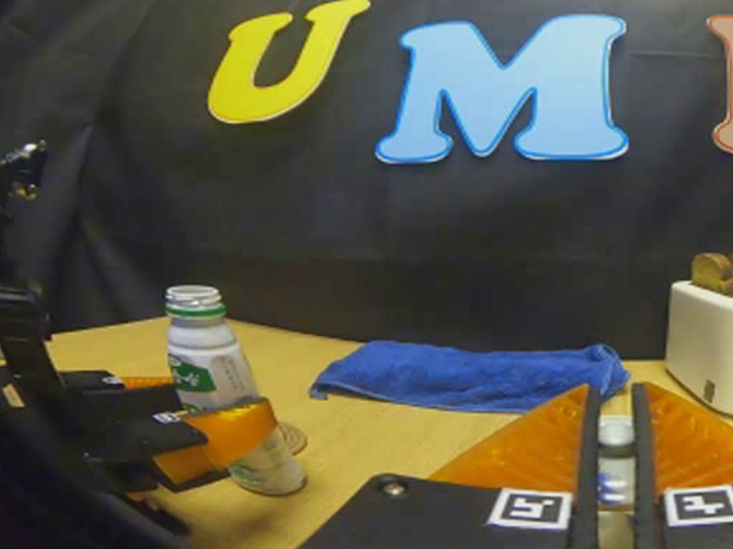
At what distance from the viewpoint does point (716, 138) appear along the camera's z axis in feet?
1.39

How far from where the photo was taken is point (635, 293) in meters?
0.52

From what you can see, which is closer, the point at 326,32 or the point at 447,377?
the point at 447,377

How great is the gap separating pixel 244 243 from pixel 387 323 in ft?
1.08

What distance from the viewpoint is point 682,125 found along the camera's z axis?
0.45 metres

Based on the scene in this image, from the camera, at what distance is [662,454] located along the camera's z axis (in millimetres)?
76

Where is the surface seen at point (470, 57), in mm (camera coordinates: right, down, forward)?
(127, -376, 577)

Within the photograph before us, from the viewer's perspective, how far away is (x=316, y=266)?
2.495 feet

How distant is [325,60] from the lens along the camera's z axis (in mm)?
709

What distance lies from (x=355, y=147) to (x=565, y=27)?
0.40 meters

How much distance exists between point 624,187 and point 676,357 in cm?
28.0

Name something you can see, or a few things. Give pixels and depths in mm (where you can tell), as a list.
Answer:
- bottle [207,366]
- round coaster [291,438]: 397 mm

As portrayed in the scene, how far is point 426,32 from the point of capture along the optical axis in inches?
23.89

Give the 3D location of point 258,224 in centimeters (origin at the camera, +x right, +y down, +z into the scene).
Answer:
(-21.8, -9.6, 78.6)

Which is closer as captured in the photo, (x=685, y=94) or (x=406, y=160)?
(x=685, y=94)

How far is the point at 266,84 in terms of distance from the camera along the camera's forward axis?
2.403 feet

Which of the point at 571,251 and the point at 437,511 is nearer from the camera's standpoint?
the point at 437,511

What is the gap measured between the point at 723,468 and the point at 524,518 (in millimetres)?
48
